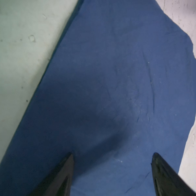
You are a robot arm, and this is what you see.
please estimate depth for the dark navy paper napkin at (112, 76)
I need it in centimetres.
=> 10.4 centimetres
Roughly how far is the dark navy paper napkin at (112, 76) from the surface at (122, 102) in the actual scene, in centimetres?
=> 2.6 centimetres
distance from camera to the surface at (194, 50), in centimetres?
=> 14.2 centimetres
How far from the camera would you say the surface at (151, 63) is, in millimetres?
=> 116 millimetres
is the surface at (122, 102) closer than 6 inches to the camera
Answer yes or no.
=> yes
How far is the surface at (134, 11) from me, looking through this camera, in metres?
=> 0.103 metres
